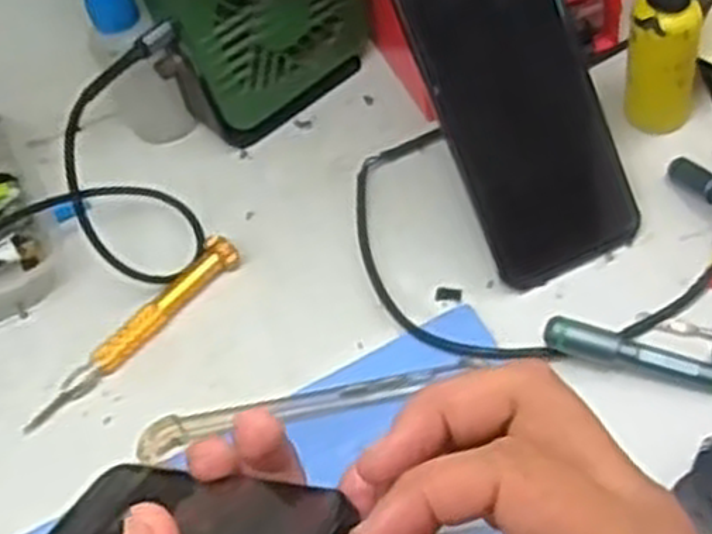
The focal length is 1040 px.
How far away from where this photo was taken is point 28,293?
53.1 cm

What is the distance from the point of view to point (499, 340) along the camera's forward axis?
47.5 cm

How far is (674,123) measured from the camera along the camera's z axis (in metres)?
0.527

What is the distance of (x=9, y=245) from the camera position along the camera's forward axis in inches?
21.28

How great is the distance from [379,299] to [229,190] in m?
0.108

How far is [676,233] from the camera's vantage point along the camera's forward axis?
49.6 cm

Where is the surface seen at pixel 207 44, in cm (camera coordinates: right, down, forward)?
(-6.6, -10.7, 51.5)

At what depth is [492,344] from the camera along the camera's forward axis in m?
0.473

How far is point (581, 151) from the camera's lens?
484 mm

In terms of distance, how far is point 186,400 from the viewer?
0.493 meters

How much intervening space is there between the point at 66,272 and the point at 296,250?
0.355ft

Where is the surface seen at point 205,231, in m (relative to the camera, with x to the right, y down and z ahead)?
(-0.069, -0.019, 0.539)

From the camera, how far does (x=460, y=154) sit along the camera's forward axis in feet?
1.582

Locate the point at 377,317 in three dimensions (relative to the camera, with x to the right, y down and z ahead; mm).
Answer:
(13, 23, 499)
